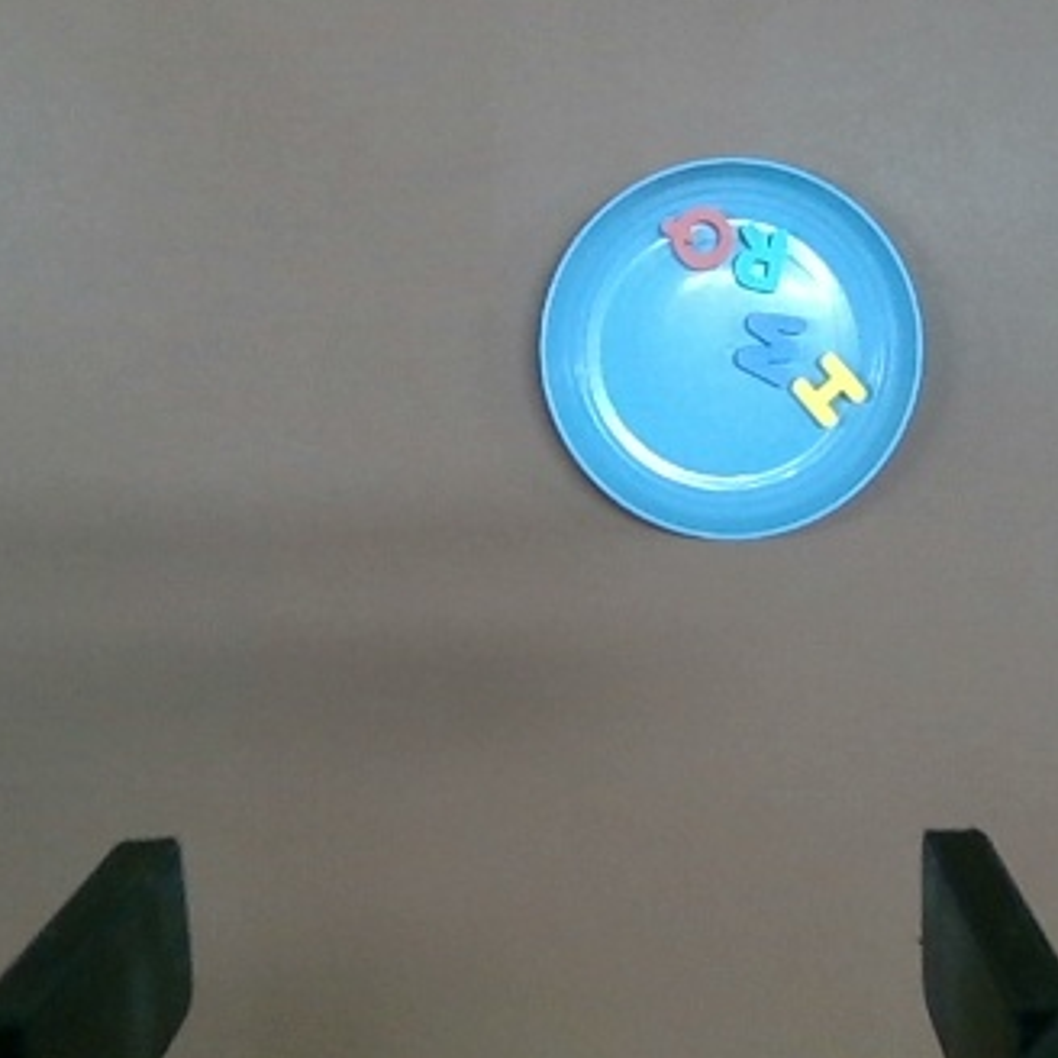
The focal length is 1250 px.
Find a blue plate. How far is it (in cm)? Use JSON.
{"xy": [653, 424], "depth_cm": 66.5}
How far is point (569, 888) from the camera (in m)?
0.689
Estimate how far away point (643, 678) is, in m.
0.681
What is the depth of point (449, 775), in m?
0.687
